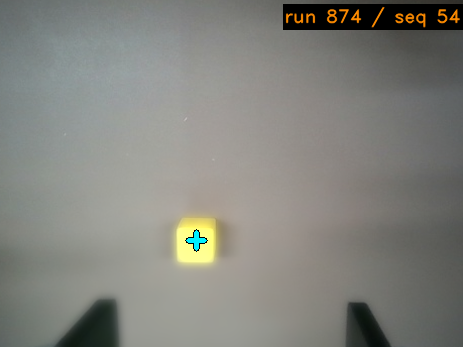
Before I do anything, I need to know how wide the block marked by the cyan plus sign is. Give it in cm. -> 5.4 centimeters
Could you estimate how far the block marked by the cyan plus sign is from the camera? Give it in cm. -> 52.6 centimeters
